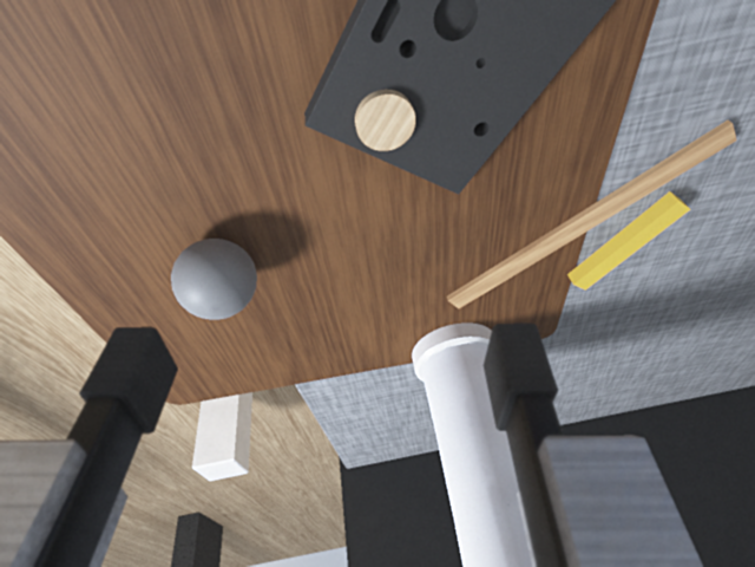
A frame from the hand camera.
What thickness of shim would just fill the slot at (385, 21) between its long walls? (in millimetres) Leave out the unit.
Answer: 8
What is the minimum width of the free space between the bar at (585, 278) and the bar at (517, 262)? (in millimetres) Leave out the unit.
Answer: 17
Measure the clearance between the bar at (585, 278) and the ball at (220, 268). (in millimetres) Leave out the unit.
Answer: 275
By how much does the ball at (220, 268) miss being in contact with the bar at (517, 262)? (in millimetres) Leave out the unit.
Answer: 173
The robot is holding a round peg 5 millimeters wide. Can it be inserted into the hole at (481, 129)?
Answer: yes
